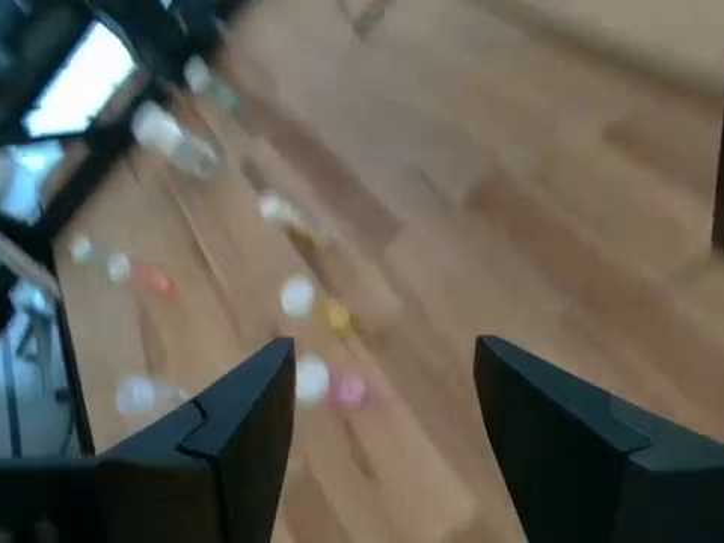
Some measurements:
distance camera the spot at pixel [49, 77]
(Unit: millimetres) 879 millimetres.
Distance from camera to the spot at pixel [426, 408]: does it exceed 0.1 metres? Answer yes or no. Yes.
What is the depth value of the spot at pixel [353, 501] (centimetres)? 34.4 centimetres.
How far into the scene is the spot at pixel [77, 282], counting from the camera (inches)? 25.5 inches.
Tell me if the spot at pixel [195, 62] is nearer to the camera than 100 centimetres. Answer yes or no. Yes.
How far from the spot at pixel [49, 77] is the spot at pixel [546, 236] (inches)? 37.4 inches.
